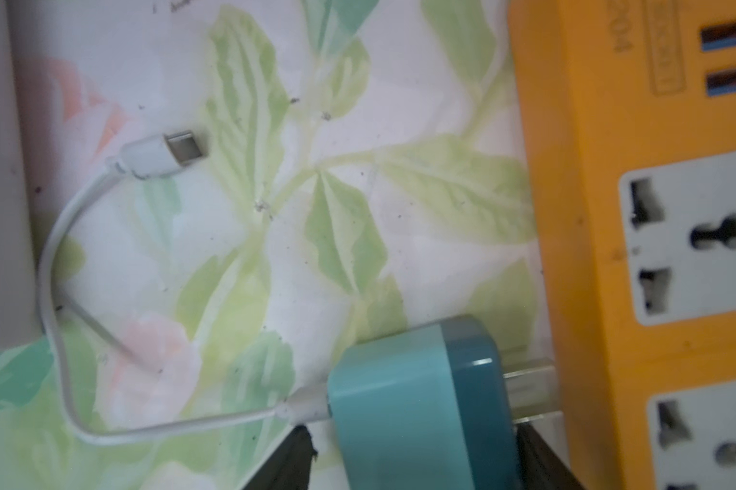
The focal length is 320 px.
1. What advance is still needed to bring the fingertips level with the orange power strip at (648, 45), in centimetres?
1.8 cm
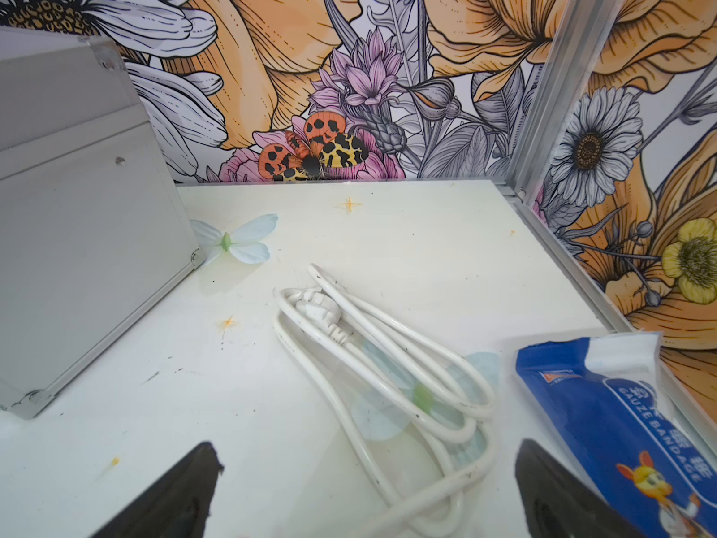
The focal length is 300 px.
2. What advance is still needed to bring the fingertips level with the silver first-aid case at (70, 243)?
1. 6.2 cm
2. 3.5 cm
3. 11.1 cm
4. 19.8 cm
3.
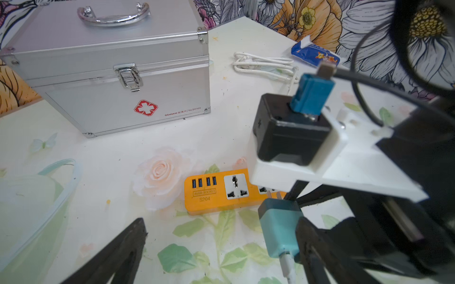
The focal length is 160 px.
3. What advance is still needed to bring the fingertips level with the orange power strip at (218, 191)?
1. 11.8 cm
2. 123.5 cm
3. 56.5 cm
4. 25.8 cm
1.
